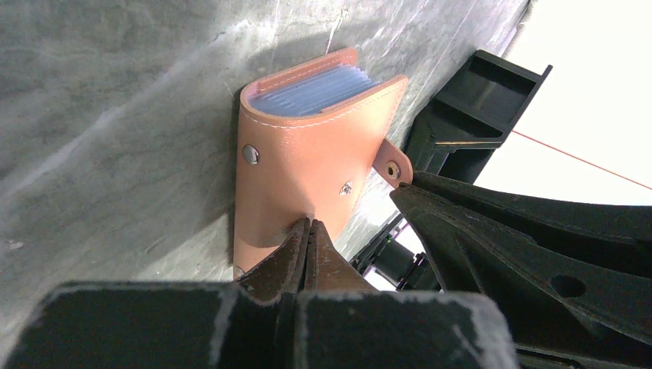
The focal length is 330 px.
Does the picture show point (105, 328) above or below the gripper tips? In the picture, point (105, 328) is below the gripper tips.
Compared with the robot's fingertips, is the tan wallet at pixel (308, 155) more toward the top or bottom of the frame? The tan wallet at pixel (308, 155) is closer to the top edge than the robot's fingertips.
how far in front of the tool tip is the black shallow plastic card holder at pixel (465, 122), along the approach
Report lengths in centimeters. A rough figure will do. Still 16 cm.
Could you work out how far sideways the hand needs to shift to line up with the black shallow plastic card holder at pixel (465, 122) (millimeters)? Just about 135 mm right.
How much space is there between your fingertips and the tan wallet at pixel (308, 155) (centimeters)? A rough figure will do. I estimate 4 cm.
